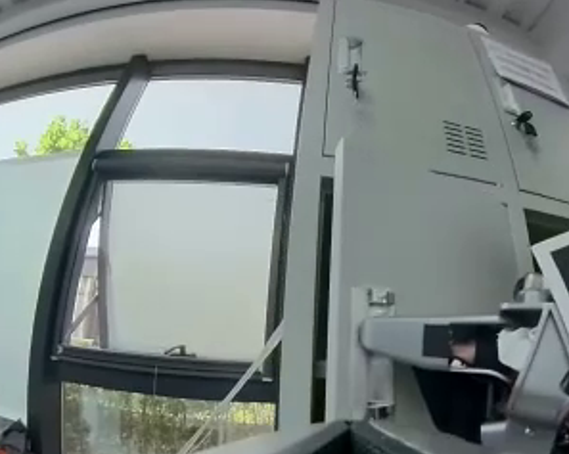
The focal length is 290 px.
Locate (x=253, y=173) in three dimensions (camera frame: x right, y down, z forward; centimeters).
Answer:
(-13.5, -23.4, 130.3)

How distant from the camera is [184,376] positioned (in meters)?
0.916

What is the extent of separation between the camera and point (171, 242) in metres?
1.271

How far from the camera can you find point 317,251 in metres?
0.304

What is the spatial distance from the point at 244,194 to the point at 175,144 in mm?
437

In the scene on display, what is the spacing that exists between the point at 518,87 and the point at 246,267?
42.82 inches

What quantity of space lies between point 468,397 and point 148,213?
140.0 centimetres

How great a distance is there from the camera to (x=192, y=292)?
1.192 meters

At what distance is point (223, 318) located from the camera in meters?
1.148

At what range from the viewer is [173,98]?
1.552 metres

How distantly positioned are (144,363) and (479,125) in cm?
118.0

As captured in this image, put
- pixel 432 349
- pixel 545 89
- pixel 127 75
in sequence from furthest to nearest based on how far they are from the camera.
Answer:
pixel 127 75 → pixel 545 89 → pixel 432 349

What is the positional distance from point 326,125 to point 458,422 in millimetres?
361

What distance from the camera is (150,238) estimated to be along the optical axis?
1.279 m

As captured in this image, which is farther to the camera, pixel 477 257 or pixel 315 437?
pixel 477 257

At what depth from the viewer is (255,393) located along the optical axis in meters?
0.921

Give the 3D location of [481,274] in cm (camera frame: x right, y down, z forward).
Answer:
(23.1, 5.0, 28.6)

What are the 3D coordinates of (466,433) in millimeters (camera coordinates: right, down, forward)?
(117, 137, 135)

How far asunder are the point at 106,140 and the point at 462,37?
1.434 metres

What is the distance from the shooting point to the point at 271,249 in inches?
48.92

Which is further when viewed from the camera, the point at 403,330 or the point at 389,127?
the point at 389,127

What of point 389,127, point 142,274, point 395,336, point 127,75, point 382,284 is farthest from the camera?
point 127,75

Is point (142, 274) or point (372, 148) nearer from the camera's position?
point (372, 148)
